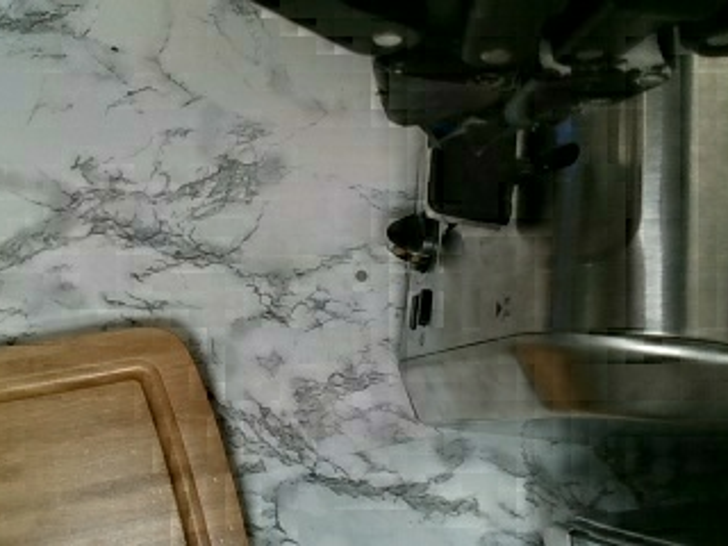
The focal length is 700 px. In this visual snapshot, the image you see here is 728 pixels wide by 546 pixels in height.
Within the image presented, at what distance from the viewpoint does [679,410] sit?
0.19 m

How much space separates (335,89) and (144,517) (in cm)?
23.2

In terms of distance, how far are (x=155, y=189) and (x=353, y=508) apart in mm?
184

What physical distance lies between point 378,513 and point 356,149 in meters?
0.18

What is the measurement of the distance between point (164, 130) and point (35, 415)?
0.15 metres

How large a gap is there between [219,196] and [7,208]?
101mm

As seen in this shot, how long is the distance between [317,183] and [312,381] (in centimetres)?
10.2

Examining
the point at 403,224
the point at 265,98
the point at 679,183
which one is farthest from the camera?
the point at 265,98

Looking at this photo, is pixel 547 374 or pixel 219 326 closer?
pixel 547 374

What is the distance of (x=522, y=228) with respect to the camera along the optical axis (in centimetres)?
21.3

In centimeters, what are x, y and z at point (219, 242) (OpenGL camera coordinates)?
(-7.3, 1.5, -35.1)

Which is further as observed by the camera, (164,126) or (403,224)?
(164,126)

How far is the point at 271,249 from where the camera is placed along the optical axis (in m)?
0.35

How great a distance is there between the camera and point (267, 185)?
36.0cm

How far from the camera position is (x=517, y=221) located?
21.2 centimetres

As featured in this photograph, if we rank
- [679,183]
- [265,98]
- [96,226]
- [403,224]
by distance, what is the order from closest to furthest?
[679,183] < [403,224] < [96,226] < [265,98]

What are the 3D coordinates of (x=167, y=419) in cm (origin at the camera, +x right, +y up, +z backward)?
(-8.8, -6.6, -31.3)

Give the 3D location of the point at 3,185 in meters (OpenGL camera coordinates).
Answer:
(-0.175, 0.043, -0.336)

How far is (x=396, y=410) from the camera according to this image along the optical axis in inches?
13.87

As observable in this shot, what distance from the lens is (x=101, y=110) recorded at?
13.81 inches

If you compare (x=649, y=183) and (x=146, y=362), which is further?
(x=146, y=362)

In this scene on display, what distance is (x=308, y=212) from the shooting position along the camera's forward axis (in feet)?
1.19

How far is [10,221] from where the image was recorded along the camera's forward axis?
333mm
